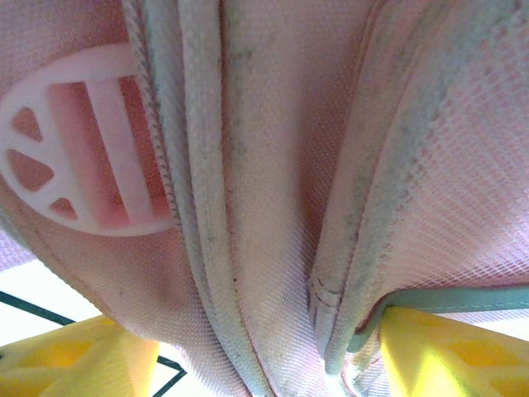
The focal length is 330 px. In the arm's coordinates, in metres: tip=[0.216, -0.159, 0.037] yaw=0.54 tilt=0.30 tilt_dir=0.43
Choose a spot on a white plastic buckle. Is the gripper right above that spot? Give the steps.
White plastic buckle: at (83, 149)
Going straight down, the gripper lands at: (267, 319)
Offset right in the image ~ -0.037 m
Offset up in the image ~ 0.053 m
Image right, in the arm's axes = (cos(yaw), sin(yaw)) = (cos(0.54), sin(0.54)) = (0.858, 0.514)
Image up, in the arm's axes = (-sin(yaw), cos(yaw)) = (-0.514, 0.858)
Move = offset right * image right + offset up * image up = -0.037 * (0.858, 0.514) + 0.053 * (-0.514, 0.858) = (-0.059, 0.026) m
Target = tip + move = (0.216, -0.159) + (-0.059, 0.026) = (0.157, -0.133) m
Distance to move = sqrt((-0.059)**2 + 0.026**2) = 0.064 m
Lined up (within 0.02 m)? 0.064 >= 0.02, so no
